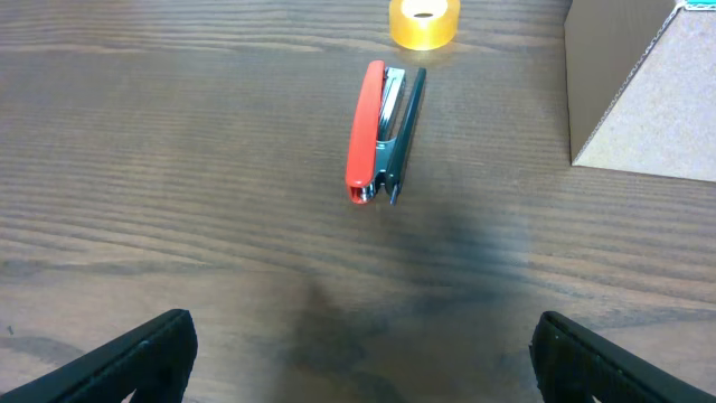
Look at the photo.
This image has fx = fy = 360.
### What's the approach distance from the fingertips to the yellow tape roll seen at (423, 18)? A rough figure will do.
Around 9 inches.

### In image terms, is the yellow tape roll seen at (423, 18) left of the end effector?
No.

